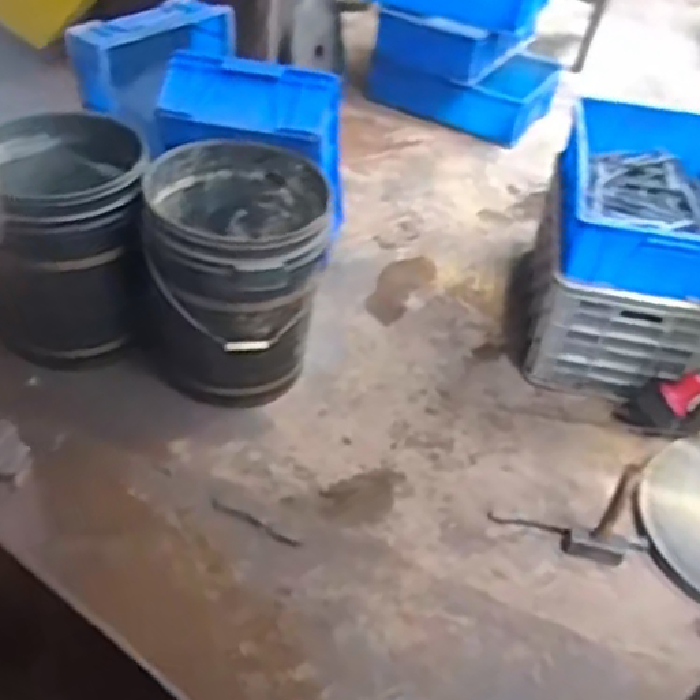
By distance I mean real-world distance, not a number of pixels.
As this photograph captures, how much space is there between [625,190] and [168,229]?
1.106 metres

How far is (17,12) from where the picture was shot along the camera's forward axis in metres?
2.452

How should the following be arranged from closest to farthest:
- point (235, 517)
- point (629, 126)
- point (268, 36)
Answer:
point (235, 517), point (629, 126), point (268, 36)

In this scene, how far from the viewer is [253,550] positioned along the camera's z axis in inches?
60.85

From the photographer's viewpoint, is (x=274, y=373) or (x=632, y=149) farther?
(x=632, y=149)

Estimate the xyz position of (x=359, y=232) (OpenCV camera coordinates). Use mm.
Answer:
(25, -327, 2472)

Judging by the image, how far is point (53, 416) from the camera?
1811 millimetres

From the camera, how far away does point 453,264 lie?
2.325 meters

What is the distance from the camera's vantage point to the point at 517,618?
4.956ft

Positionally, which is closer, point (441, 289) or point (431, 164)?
point (441, 289)

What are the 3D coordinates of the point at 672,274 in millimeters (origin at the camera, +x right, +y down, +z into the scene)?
(632, -146, 1783)

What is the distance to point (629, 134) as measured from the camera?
217.3 centimetres

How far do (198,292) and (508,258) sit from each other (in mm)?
1160

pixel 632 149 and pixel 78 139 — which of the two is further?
pixel 632 149

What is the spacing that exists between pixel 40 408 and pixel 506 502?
983 millimetres

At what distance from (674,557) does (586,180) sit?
0.835 m

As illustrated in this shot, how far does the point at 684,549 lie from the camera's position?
1706 millimetres

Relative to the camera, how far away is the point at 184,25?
207.5cm

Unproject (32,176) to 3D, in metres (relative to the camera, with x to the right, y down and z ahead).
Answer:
(-0.670, -0.365, 1.819)

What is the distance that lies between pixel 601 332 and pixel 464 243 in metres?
0.702

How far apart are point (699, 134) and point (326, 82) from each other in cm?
89.7

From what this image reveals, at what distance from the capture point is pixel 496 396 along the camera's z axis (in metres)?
2.071

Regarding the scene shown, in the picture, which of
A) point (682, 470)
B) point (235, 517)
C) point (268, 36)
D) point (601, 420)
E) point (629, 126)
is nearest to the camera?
point (235, 517)
